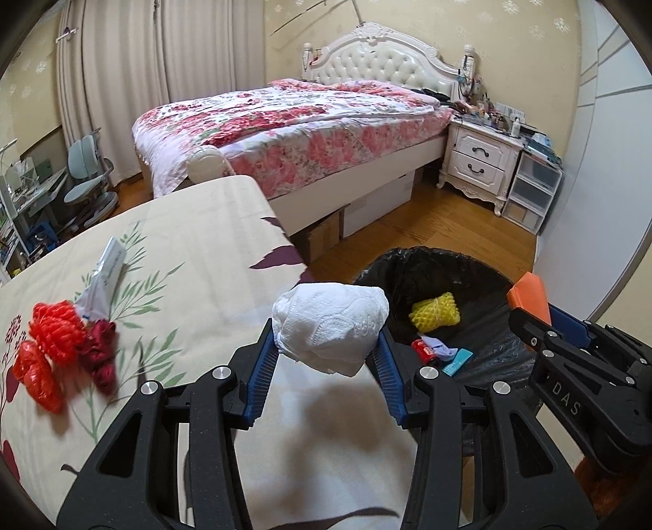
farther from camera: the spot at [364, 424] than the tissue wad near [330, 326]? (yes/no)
Yes.
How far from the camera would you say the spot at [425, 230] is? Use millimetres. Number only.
1322
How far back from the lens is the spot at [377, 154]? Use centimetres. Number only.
100.4
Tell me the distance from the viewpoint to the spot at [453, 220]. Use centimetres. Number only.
140.6
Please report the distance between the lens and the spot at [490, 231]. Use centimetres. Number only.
133.7
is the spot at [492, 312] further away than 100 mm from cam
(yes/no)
Yes.
